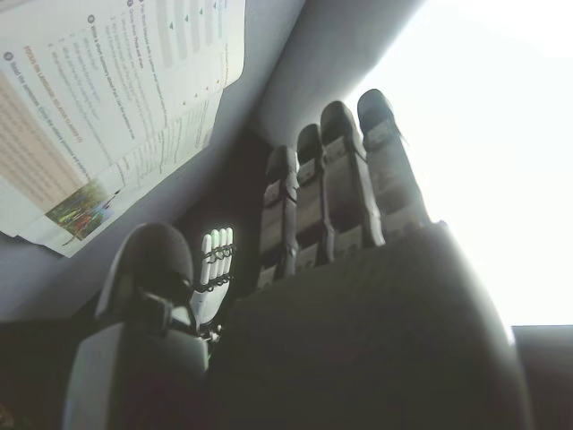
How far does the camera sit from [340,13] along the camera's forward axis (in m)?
0.372

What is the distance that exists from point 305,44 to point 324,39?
0.100 ft

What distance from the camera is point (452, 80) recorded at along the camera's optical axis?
35.8cm

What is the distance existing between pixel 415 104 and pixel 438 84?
3.7cm

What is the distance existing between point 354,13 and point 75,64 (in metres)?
0.326

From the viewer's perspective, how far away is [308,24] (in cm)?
39.8

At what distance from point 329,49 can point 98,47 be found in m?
0.317

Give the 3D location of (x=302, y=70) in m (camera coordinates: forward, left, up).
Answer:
(0.450, 0.007, 0.242)

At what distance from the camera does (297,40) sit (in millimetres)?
421

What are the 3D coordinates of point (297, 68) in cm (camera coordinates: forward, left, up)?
(45.1, 1.3, 24.5)

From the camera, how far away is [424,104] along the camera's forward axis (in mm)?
394

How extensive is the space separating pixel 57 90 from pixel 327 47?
341mm

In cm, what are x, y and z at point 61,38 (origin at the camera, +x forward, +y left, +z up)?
(15.1, 12.9, 10.0)

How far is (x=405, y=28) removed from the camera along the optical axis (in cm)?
34.9

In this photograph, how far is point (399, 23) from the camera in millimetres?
349

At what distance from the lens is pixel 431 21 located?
13.10 inches

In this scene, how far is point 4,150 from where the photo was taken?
0.552ft
